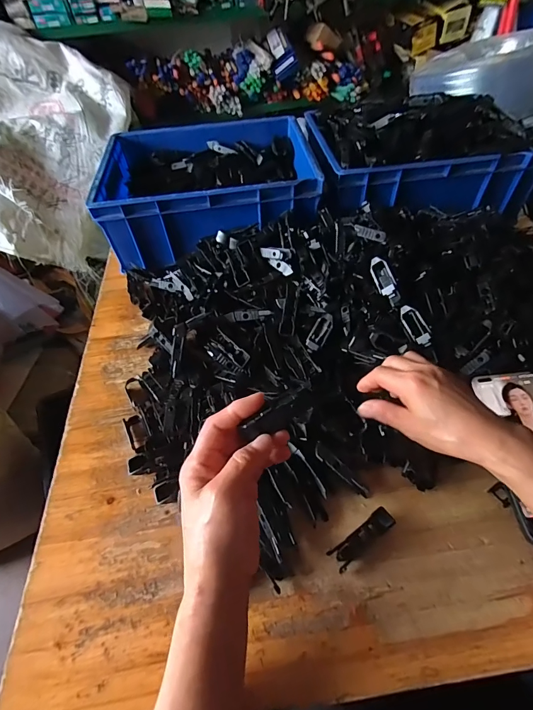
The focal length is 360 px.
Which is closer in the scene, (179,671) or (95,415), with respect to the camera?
(179,671)

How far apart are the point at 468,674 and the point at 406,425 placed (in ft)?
0.61

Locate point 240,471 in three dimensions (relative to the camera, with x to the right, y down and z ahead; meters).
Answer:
(-0.018, 0.080, 0.250)

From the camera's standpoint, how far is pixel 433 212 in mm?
501

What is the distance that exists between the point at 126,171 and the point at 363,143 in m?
0.43

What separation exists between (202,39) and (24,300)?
1.56 m

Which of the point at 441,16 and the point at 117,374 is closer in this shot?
the point at 117,374

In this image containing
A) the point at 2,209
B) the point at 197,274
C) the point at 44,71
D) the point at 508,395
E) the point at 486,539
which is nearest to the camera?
the point at 486,539

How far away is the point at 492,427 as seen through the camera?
0.28m

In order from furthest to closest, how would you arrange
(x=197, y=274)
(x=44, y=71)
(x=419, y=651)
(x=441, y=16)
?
(x=441, y=16) → (x=44, y=71) → (x=197, y=274) → (x=419, y=651)

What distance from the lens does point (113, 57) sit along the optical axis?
1.58 meters

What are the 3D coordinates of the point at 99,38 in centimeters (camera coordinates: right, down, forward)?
(-69.8, -132.9, 152.1)

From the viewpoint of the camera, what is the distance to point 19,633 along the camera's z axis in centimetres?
30.2

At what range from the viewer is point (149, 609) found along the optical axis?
308 mm

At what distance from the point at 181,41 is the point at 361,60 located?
884mm

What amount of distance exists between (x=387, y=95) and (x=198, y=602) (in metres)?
2.28

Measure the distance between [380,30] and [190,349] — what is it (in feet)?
7.26

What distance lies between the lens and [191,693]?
22.1 centimetres

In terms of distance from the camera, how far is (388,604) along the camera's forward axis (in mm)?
301

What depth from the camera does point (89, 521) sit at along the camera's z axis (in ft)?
1.17

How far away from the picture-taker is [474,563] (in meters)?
0.32

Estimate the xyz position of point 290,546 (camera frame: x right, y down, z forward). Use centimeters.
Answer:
(2.2, 17.1, 32.4)

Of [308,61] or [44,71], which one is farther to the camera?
[308,61]
